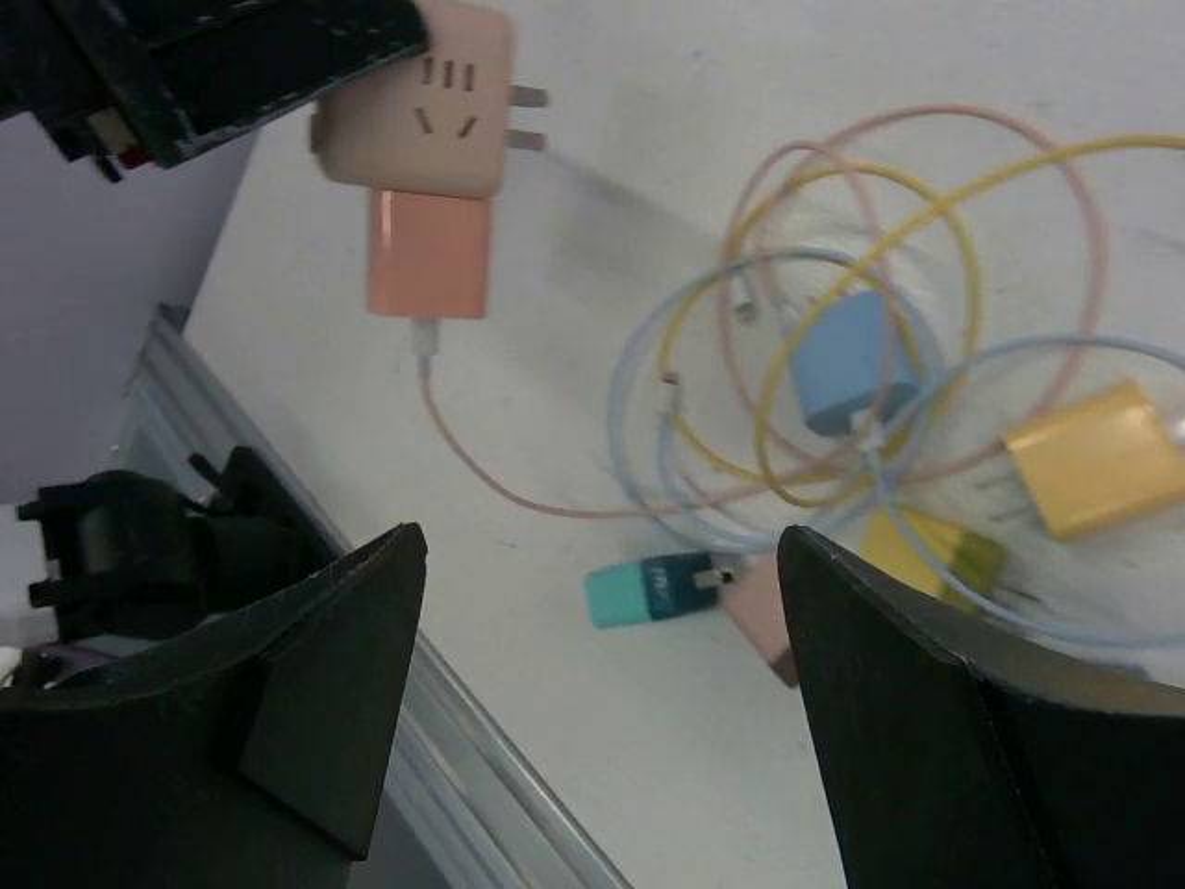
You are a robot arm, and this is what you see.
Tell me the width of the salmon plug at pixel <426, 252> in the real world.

1.6 in

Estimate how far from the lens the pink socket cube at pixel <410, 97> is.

8.5 in

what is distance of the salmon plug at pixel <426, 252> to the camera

9.6 in

